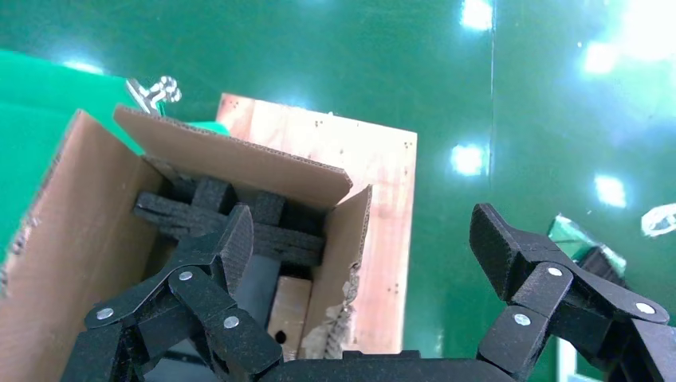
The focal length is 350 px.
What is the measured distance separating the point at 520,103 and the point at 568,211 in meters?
0.20

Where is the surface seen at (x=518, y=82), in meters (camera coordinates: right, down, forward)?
(0.314, -0.199, 0.609)

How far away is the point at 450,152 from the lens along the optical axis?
567 millimetres

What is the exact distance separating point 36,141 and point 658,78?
3.458 ft

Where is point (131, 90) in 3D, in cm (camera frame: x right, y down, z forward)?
(-29.9, -15.1, 49.6)

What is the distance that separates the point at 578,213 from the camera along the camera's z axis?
1.943 ft

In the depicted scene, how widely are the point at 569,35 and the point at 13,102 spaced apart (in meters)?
0.91

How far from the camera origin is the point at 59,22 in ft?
1.63

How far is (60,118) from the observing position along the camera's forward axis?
1.567ft

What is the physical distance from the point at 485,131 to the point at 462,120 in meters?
0.04

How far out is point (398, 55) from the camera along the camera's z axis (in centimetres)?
57.8

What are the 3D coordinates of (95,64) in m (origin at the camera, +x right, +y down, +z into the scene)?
(-0.353, -0.189, 0.496)

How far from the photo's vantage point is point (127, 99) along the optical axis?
494mm

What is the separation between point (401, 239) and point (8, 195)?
0.54 meters

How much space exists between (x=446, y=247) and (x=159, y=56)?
521 mm

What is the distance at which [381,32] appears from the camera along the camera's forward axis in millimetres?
579

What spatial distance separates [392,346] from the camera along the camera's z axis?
1.637 feet

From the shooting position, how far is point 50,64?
0.48m
